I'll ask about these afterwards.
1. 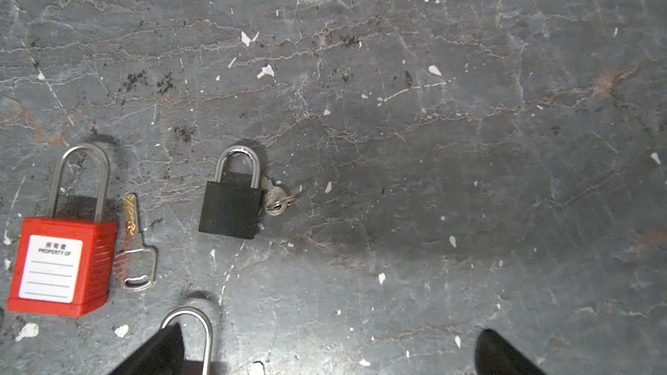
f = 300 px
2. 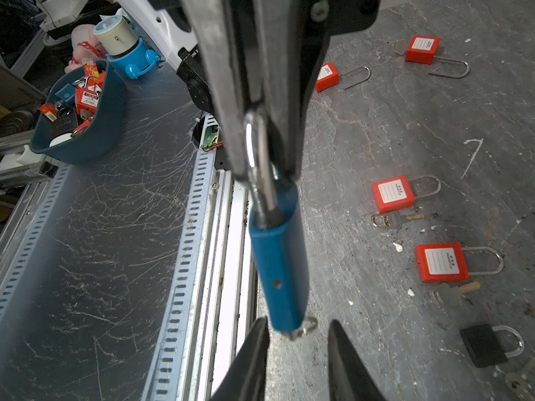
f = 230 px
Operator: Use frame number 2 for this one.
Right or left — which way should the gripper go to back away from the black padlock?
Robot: left
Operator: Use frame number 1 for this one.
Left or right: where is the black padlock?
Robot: left
